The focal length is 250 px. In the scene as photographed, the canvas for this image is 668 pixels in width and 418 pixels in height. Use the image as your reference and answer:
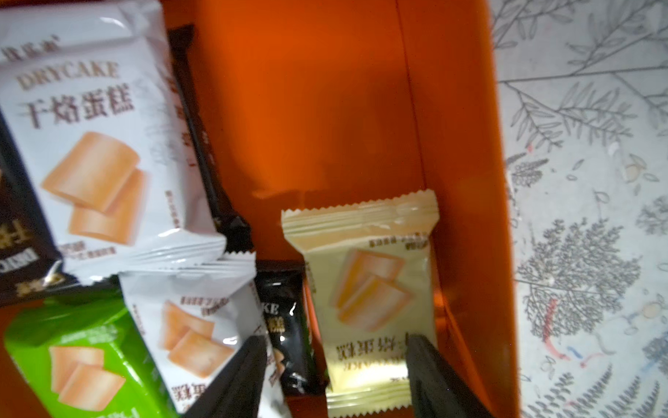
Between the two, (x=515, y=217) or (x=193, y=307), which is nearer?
(x=193, y=307)

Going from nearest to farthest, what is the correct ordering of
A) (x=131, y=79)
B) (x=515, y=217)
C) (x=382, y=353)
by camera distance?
(x=131, y=79) → (x=382, y=353) → (x=515, y=217)

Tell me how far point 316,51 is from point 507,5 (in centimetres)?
7.5

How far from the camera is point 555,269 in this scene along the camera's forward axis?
0.12 metres

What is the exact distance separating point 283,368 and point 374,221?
0.240ft

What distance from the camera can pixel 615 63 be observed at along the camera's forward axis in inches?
3.82

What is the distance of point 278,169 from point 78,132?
0.06 meters

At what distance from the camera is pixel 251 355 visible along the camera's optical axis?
0.08m

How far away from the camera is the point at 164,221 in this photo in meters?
0.08

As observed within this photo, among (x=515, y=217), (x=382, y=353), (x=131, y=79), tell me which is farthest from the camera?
(x=515, y=217)

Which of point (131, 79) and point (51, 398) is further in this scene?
point (51, 398)

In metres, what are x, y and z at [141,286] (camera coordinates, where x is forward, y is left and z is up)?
(0.091, 0.071, -0.027)

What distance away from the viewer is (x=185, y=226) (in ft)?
0.27

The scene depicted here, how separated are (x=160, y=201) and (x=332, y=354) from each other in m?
0.08

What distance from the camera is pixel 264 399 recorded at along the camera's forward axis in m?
0.10

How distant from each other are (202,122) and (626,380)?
250 mm

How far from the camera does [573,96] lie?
3.95 inches

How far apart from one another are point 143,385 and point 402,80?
0.15 m

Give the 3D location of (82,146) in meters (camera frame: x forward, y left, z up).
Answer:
(0.074, 0.076, 0.017)

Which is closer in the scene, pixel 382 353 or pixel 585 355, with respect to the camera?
pixel 382 353

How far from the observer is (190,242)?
0.272 ft

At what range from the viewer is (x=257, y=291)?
0.325ft

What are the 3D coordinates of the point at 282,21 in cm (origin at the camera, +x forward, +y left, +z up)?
(9.4, 2.0, 6.7)
